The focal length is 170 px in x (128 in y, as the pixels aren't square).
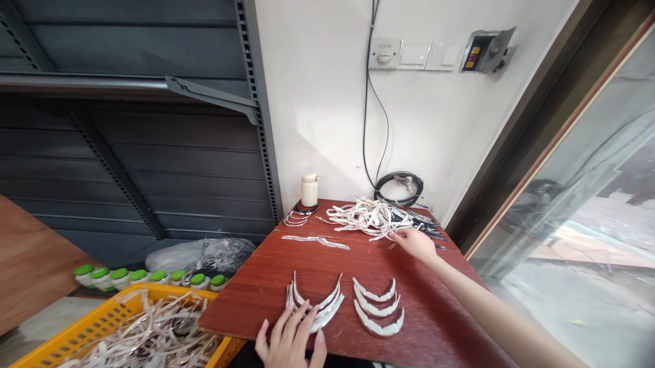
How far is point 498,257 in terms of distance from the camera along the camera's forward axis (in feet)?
2.10

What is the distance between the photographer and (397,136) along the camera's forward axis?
61.5cm

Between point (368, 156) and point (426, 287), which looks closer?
point (426, 287)

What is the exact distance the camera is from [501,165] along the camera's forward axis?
0.50 m

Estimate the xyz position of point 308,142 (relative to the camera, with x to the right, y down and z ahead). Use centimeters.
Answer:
(-7.4, -21.7, 65.3)

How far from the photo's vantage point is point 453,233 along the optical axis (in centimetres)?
68.9

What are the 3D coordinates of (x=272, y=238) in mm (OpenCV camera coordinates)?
(-169, 221, 522)

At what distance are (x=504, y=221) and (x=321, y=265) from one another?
29.23 inches

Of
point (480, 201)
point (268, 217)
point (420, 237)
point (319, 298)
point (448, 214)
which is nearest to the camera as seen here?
point (319, 298)

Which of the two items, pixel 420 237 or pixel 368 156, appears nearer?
pixel 420 237

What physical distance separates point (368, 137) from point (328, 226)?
0.46 m

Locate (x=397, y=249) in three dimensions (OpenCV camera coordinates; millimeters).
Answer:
(203, 255, 470)

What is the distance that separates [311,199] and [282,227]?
198 millimetres

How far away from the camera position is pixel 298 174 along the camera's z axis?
0.74m

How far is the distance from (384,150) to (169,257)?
115.3cm

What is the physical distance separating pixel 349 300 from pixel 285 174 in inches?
23.79

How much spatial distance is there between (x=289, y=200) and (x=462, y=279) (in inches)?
27.80

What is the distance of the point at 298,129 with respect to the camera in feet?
2.06

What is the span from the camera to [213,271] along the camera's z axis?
79.1 cm

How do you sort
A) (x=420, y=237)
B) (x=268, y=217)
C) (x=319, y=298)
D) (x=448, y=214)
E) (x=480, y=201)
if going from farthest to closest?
(x=268, y=217) > (x=448, y=214) > (x=480, y=201) > (x=420, y=237) > (x=319, y=298)

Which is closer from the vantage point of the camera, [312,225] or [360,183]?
[312,225]

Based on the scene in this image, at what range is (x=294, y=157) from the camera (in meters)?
0.69

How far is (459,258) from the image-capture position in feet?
1.47
